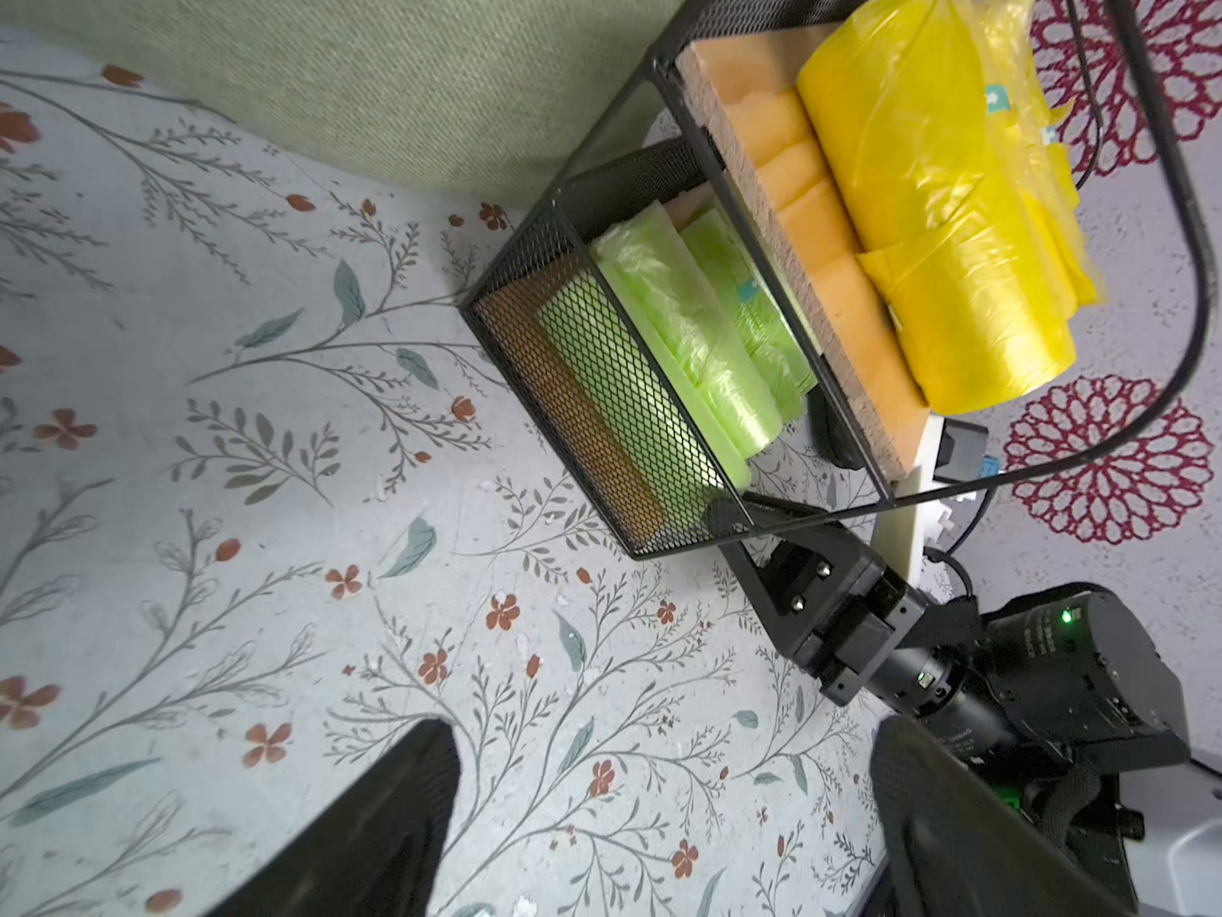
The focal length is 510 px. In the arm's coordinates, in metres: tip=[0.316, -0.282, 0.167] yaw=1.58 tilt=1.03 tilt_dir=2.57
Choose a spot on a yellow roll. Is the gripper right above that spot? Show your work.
Yellow roll: at (957, 237)
Spot straight below the gripper: (409, 689)
Error right in the picture ~ 0.090 m
Error up in the picture ~ 0.135 m
Picture right, in the arm's axes = (cos(yaw), sin(yaw)) = (cos(1.58), sin(1.58)) = (-0.009, 1.000)
Picture up, in the arm's axes = (-sin(yaw), cos(yaw)) = (-1.000, -0.009)
Move = error right * picture right + error up * picture up = 0.090 * (-0.009, 1.000) + 0.135 * (-1.000, -0.009) = (-0.136, 0.089) m
Goal = tip + move = (0.316, -0.282) + (-0.136, 0.089) = (0.180, -0.193) m
Distance to move = sqrt((-0.136)**2 + 0.089**2) = 0.163 m
Lined up (within 0.02 m)? 0.163 >= 0.02, so no
